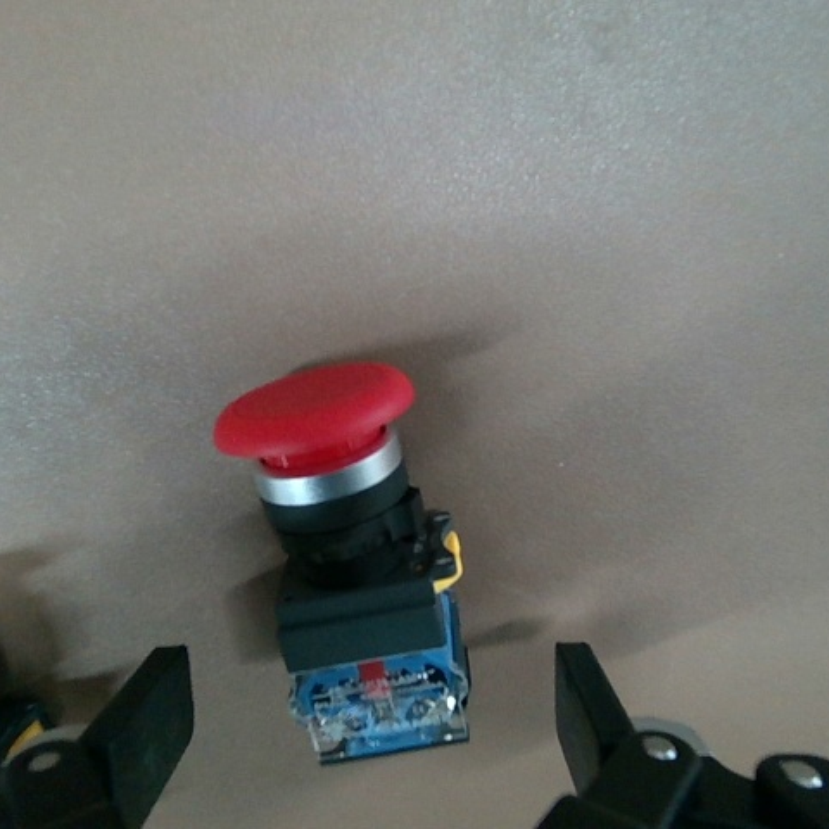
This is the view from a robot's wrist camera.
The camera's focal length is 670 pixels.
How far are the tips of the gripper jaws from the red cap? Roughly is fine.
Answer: The distance separating the red cap from the fingertips is 71 mm.
